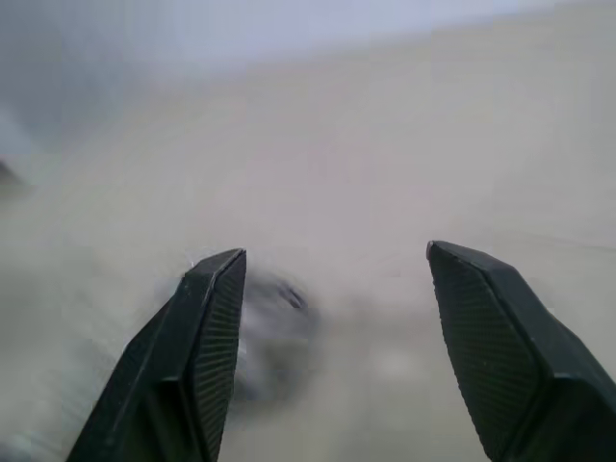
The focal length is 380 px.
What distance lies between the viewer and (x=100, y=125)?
857mm

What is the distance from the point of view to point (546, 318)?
0.210 feet

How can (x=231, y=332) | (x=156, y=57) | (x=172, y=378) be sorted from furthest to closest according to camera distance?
(x=156, y=57)
(x=231, y=332)
(x=172, y=378)

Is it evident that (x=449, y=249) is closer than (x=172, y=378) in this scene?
No

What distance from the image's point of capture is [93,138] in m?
0.824

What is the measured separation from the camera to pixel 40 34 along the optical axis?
2.688 ft

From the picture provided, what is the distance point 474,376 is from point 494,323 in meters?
0.015

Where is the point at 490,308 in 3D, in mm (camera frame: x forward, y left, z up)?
(69, -34, -14)

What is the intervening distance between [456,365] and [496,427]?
0.018 metres

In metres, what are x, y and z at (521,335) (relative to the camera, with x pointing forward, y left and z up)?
(0.062, -0.036, -0.017)

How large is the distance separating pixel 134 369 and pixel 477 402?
65mm

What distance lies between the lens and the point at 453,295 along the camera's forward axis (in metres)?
0.087

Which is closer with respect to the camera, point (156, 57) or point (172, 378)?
point (172, 378)

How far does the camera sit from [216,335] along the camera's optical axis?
7.1 centimetres

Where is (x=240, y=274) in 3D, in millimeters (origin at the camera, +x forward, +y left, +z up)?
(94, 16, -11)

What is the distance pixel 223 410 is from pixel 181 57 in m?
0.896

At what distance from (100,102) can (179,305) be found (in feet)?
3.336

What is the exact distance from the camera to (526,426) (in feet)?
0.200

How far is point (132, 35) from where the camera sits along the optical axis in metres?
0.816

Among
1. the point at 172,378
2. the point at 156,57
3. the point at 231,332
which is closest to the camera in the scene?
the point at 172,378

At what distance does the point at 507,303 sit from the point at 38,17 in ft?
3.484

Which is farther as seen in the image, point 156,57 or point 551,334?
point 156,57

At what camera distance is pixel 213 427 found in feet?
0.227
